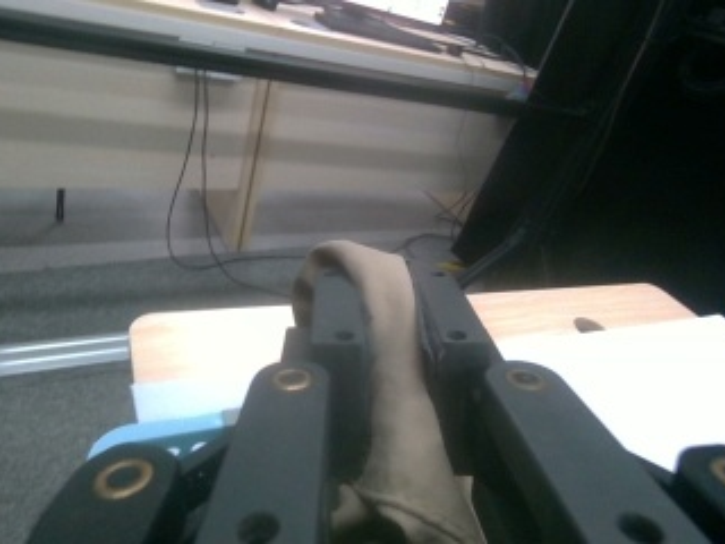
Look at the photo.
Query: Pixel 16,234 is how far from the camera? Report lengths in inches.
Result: 52.9 inches
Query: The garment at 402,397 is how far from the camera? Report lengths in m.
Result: 0.085 metres
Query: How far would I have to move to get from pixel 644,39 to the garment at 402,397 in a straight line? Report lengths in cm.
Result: 156.6 centimetres
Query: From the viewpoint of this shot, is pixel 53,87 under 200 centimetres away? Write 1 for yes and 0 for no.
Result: 1
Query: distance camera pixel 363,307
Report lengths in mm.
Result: 93 millimetres
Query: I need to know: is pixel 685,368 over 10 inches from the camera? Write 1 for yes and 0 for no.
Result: 1
